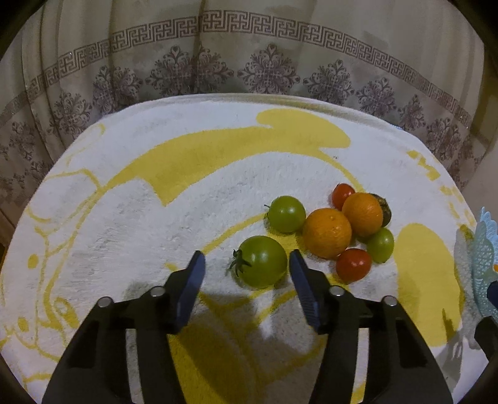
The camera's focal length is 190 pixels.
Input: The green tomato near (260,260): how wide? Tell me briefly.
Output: That'd be about 33 mm.
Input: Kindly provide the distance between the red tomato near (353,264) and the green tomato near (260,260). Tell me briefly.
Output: About 70 mm apart.
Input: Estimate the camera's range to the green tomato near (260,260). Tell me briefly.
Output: Around 112 mm.
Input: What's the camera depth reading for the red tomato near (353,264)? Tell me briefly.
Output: It's about 118 mm away.
